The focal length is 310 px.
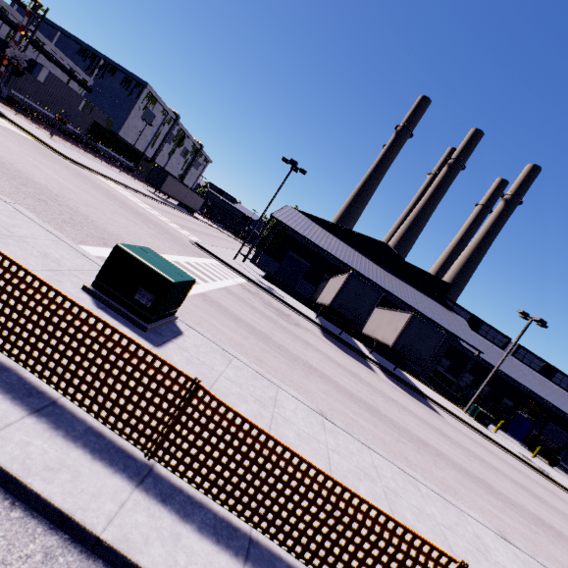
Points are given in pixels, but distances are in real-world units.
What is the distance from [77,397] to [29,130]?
30117 mm

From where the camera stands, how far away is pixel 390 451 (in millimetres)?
8879

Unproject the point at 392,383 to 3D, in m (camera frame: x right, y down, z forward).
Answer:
(6.98, 6.34, 20.36)

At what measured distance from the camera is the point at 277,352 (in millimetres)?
10940

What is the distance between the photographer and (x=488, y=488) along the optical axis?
11.5m

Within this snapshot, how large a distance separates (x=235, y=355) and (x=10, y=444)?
16.5 feet

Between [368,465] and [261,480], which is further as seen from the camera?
[368,465]

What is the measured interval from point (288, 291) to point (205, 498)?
1322 inches

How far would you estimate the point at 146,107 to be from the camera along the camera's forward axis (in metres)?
60.6

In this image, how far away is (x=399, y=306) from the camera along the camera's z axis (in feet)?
119

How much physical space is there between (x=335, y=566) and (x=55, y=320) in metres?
4.76

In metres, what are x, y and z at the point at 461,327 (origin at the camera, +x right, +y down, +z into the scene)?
(18.49, 4.47, 33.08)

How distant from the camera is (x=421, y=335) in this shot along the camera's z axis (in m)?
21.1

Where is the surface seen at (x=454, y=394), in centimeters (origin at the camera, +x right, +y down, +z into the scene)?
(1625, 1054, 3034)

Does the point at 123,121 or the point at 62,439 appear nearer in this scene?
the point at 62,439

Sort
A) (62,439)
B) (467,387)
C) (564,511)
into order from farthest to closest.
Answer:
(467,387) → (564,511) → (62,439)

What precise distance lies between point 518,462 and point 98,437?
27.8 m

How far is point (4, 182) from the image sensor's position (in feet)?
32.1

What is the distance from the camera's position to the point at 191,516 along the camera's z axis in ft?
10.2

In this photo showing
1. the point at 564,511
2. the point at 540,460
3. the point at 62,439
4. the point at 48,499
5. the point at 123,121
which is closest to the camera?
the point at 48,499

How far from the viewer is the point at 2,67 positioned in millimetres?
23353

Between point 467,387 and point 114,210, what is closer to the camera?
point 114,210

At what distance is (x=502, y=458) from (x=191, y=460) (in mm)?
23033
